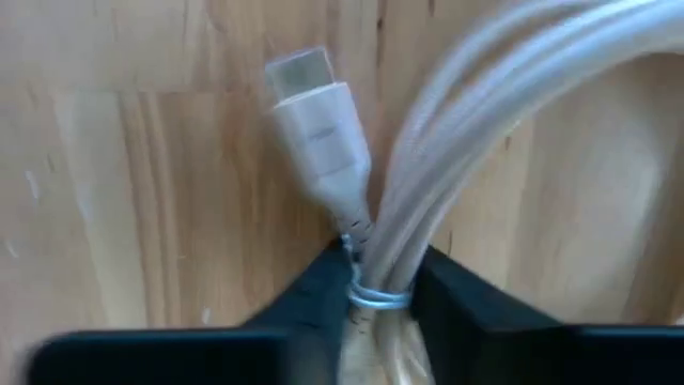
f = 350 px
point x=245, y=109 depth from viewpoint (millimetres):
90
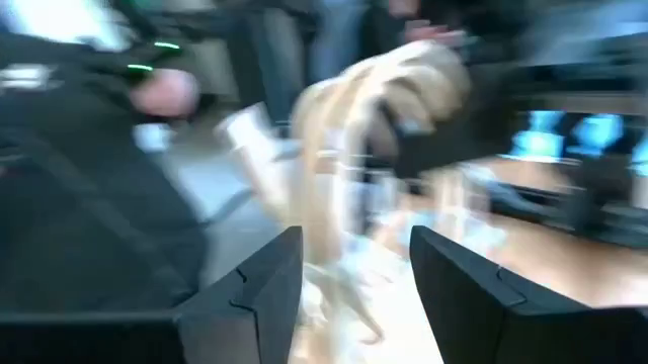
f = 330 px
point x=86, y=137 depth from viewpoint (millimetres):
615
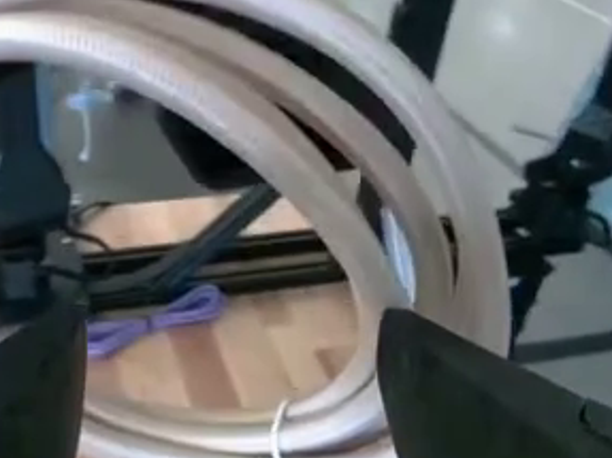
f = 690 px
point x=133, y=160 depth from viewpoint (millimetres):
2184
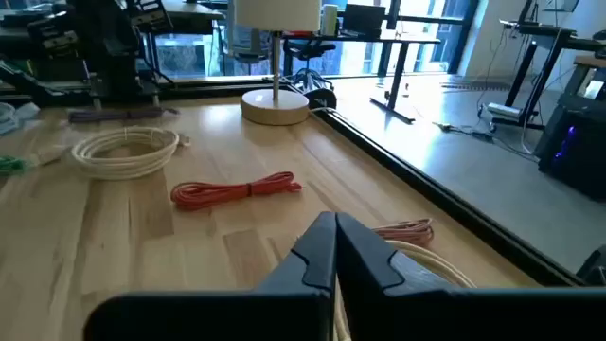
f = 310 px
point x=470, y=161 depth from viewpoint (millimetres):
2616
